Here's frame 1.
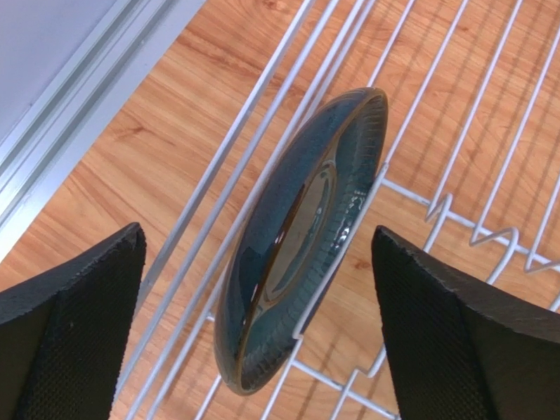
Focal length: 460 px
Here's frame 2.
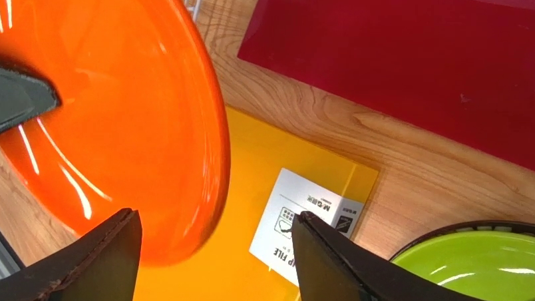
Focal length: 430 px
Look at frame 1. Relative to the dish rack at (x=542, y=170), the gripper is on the left.
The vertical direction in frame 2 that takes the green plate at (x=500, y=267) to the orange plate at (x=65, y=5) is up.
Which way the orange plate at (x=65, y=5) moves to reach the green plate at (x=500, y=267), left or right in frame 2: right.
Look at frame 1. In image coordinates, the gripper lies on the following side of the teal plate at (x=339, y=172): left.
